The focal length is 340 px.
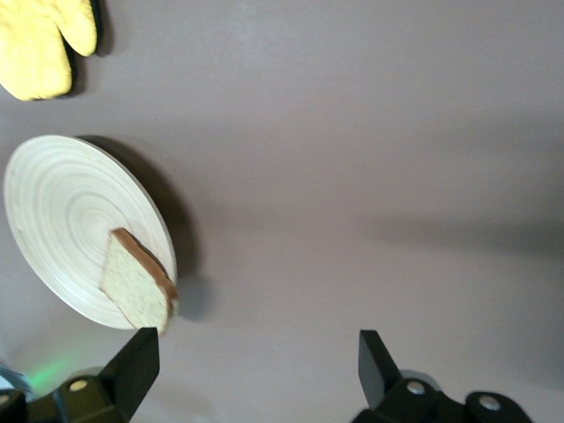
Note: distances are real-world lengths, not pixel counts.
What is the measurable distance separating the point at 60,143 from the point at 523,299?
55.8 cm

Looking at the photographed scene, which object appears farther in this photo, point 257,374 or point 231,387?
point 231,387

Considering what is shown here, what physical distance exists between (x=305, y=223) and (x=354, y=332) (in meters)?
0.157

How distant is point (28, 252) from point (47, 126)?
0.204 meters

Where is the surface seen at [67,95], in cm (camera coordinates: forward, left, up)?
(44.8, 28.8, 15.6)

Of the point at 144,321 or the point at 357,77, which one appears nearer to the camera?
the point at 357,77

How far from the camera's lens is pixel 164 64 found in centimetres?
38.4

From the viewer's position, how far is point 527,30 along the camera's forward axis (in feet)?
0.871

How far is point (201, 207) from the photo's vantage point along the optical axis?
440 millimetres

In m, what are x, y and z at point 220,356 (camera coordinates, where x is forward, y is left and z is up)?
(0.534, 0.100, -0.226)

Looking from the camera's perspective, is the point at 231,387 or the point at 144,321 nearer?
the point at 144,321

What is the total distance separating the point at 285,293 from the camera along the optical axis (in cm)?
44.5

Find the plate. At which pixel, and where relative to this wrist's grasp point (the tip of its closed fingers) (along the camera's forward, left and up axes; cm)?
(61,211), offset (33.9, 32.1, 6.1)

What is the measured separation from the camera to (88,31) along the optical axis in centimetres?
37.8

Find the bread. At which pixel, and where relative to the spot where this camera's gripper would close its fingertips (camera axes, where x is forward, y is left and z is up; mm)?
(137, 290), offset (295, 188, -45)

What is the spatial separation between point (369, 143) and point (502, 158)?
0.118m

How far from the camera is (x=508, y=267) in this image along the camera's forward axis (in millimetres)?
336

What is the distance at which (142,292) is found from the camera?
17.84 inches

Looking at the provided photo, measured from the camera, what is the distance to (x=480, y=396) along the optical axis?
0.099 meters
